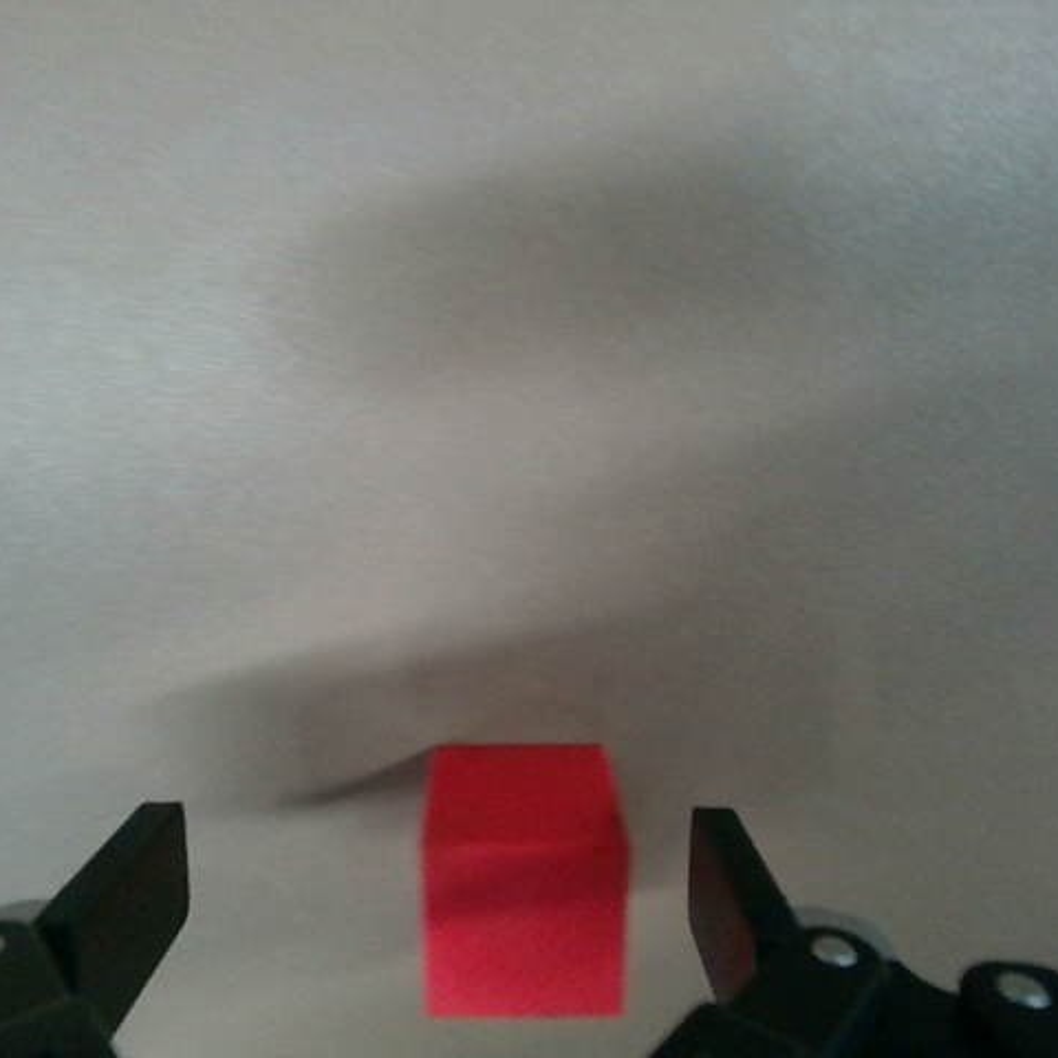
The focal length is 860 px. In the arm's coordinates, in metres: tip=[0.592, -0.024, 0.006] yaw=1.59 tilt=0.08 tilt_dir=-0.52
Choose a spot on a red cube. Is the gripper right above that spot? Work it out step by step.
Red cube: at (525, 904)
Spot straight below the gripper: (440, 861)
Gap right in the picture ≈ 0.017 m
Gap up in the picture ≈ 0.006 m, ignoring height (the point only appears below the landing spot because of the viewpoint)
Picture right, in the arm's axes = (cos(yaw), sin(yaw)) = (cos(1.59), sin(1.59)) = (-0.019, 1.000)
Picture up, in the arm's axes = (-sin(yaw), cos(yaw)) = (-1.000, -0.019)
Move = gap right · picture right + gap up · picture up = 0.017 · (-0.019, 1.000) + 0.006 · (-1.000, -0.019) = (-0.006, 0.017) m
Goal = tip + move = (0.592, -0.024) + (-0.006, 0.017) = (0.586, -0.007) m
Distance to move = √((-0.006)² + 0.017²) = 0.018 m
Lined up (within 0.02 m)? 0.018 < 0.02, so yes
